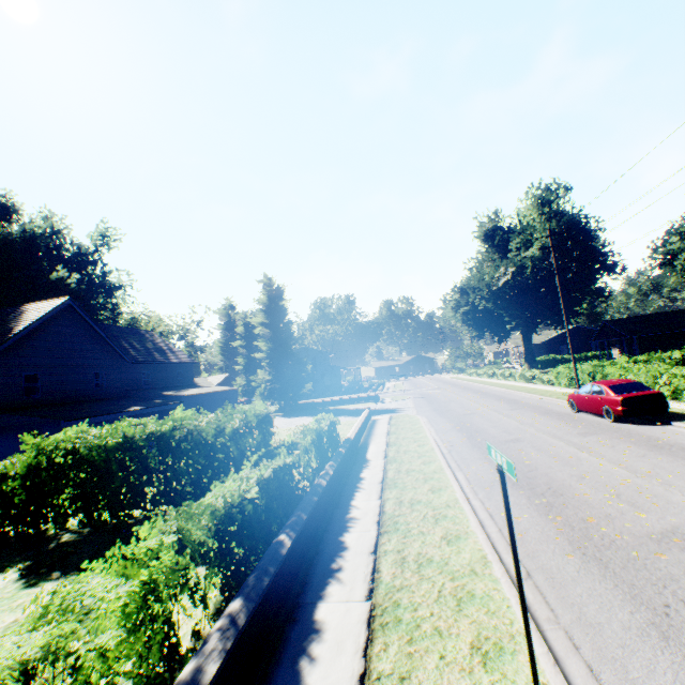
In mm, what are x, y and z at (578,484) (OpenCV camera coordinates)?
(5970, 3587, 8664)

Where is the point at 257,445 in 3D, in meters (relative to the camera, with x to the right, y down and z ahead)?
(-2.34, 2.84, 9.42)

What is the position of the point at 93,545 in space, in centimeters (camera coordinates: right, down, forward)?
(-636, 519, 876)

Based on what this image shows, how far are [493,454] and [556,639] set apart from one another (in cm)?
256

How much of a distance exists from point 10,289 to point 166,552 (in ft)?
142

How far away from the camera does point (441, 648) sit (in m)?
4.12

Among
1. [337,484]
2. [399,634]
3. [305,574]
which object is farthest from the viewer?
[337,484]

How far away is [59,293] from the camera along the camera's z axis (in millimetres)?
31984

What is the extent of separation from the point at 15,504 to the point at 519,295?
43.7 meters

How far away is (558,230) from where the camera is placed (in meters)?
40.2

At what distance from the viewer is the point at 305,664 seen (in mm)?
4156

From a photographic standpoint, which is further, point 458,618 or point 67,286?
point 67,286

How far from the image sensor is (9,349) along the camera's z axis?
20.3 m

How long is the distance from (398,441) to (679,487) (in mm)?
9611

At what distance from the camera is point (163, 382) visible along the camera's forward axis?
33312 millimetres

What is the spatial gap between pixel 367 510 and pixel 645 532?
5432 mm

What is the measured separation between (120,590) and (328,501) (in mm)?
6213

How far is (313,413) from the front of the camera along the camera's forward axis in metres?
34.0

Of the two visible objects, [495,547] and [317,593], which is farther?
[495,547]

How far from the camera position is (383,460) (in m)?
12.9

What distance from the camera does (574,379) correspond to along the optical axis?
26.0 m

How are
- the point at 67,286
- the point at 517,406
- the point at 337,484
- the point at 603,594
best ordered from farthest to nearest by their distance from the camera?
the point at 67,286
the point at 517,406
the point at 337,484
the point at 603,594

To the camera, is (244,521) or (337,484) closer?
(244,521)
